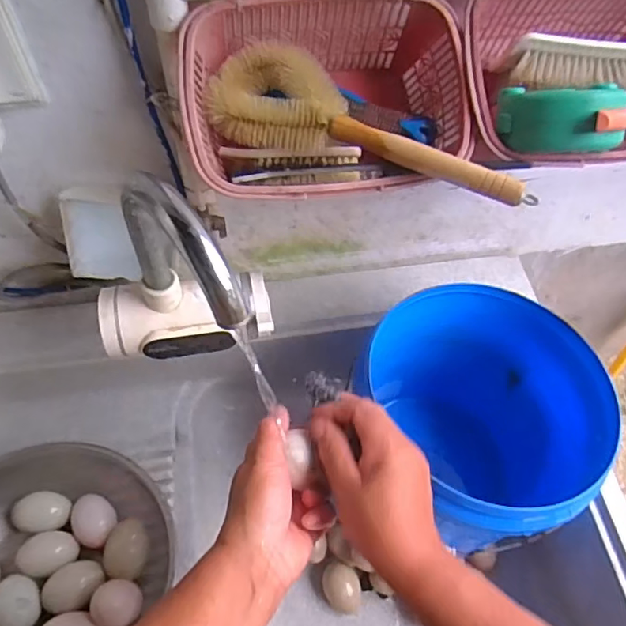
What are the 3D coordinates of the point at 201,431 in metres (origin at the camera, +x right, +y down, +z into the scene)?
(-0.145, 0.154, 0.715)

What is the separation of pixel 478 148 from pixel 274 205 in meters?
0.250

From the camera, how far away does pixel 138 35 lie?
0.419 m

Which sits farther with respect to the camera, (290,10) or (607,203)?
(607,203)

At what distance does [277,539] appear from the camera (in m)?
0.367

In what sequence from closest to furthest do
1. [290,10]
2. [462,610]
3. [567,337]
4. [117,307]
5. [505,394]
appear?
[462,610] < [290,10] < [117,307] < [567,337] < [505,394]

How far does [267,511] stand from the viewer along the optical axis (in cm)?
37.0

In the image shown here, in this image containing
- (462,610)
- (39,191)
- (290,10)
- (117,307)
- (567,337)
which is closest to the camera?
(462,610)

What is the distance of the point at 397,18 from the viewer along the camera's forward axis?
0.439 m

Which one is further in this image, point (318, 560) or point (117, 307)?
point (318, 560)

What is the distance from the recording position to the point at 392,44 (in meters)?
0.470

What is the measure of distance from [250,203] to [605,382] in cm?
41.9

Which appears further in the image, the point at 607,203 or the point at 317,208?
the point at 607,203

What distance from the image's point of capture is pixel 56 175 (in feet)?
1.681

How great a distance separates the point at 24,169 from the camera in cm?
50.0

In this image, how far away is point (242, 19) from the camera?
41.7 centimetres

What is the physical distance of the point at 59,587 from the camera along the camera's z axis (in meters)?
0.553

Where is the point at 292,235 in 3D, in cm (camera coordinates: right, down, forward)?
(-2.6, -9.4, 66.7)

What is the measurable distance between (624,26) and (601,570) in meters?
0.543

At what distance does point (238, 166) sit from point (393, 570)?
0.339 m

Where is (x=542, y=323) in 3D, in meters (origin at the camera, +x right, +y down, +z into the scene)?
(0.260, 0.012, 0.621)

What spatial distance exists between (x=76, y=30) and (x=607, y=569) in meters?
0.716

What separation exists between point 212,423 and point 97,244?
28.0cm
